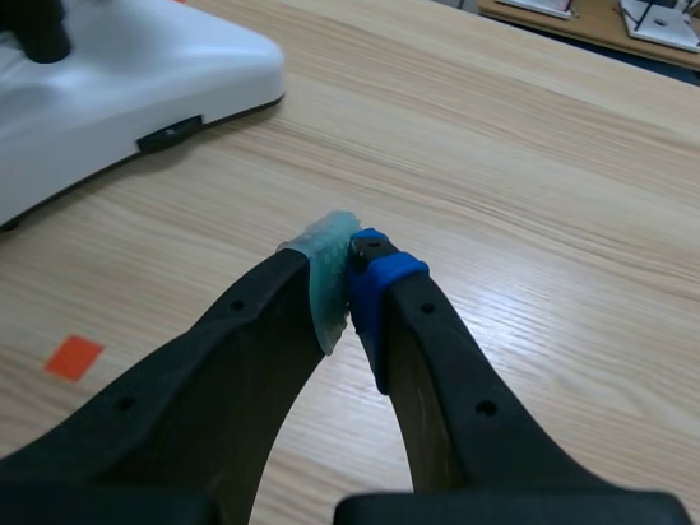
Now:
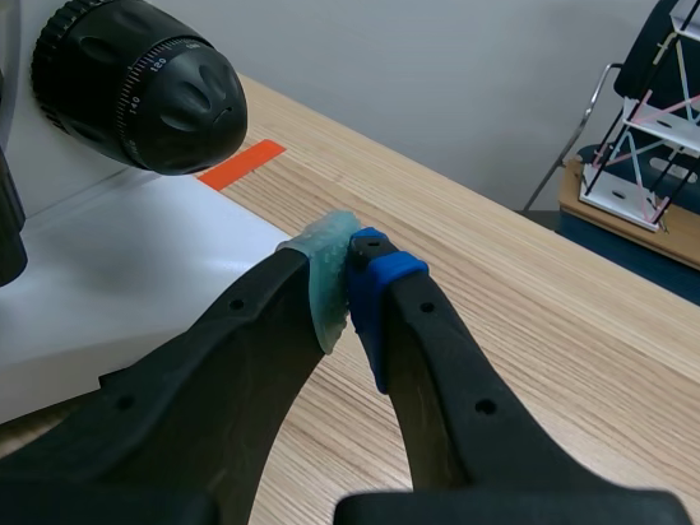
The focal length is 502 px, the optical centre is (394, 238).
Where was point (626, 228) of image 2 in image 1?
[541, 20]
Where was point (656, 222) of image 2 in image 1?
[567, 9]
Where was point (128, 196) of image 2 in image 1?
[112, 9]
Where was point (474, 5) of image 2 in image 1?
out of view
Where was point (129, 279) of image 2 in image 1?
[137, 65]
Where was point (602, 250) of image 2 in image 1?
hidden
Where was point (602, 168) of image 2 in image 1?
out of view
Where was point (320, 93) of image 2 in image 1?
out of view
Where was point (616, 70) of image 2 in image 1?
out of view
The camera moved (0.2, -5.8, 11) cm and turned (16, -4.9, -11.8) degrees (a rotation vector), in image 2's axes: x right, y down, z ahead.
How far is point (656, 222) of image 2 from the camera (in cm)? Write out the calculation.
Match in image 1: (567, 9)
Lens distortion: small
With the camera's turn undone = (567, 9) rotated by (-16, 4.9, 11.8) degrees = (630, 199)
Disparity in x = 630 − 656 = -26 px
Pixels from centre = 630 − 394 = 236 px
Depth = (focal length × move right − pixels from centre × move ahead) ÷ disparity = (502 × 0.2 − 236 × 11) ÷ (-26) = (100.4 − 2596) ÷ (-26) = -2495.6 ÷ (-26) = 96.0 cm
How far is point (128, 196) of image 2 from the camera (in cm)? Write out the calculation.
Match in image 1: (112, 9)
Lens distortion: small
With the camera's turn undone = (112, 9) rotated by (-16, 4.9, 11.8) degrees = (220, 126)
Disparity in x = 220 − 128 = 92 px
Pixels from centre = 220 − 394 = -174 px
Depth = (focal length × move right − pixels from centre × move ahead) ÷ disparity = (502 × 0.2 − (-174) × 11) ÷ 92 = (100.4 − (-1914)) ÷ 92 = 2014.4 ÷ 92 = 21.9 cm
